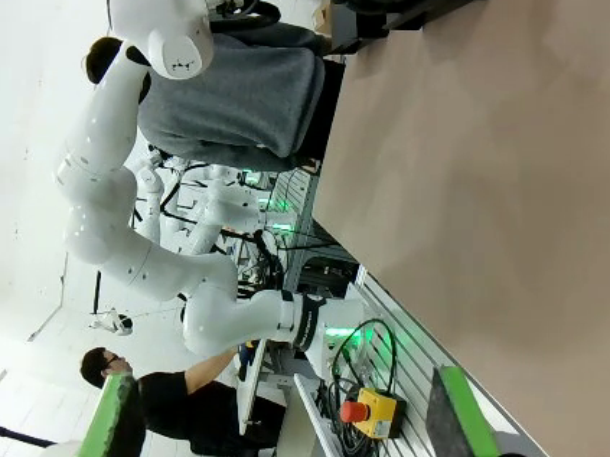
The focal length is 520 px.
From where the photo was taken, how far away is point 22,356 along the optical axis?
3.967 metres

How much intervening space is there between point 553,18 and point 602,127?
147mm

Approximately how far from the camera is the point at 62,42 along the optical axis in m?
4.655

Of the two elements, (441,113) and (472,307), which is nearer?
(472,307)

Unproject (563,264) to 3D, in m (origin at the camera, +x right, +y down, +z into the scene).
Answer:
(0.205, 0.027, 0.380)

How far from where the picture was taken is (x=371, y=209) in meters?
0.872

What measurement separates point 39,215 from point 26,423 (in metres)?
2.323

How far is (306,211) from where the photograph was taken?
2.150 metres

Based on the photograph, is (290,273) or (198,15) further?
(290,273)

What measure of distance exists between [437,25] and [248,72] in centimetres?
77.0

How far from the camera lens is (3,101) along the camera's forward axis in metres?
4.531

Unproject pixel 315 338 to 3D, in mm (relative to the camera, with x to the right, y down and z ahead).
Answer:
(23, 237, 1115)

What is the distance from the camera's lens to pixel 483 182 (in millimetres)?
528

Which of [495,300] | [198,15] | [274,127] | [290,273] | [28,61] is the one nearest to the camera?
[495,300]

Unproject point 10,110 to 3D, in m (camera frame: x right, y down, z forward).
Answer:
(-2.934, -1.213, 4.573)

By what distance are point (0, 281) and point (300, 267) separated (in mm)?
4096

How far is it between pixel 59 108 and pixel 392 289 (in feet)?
16.306

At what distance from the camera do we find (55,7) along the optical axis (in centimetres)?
456.7

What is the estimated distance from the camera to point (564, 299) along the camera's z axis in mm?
370

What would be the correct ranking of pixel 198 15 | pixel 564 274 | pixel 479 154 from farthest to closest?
pixel 198 15, pixel 479 154, pixel 564 274

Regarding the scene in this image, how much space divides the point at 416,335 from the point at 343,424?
27.8 cm

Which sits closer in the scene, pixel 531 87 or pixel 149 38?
pixel 531 87

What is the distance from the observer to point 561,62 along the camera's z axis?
1.376 feet
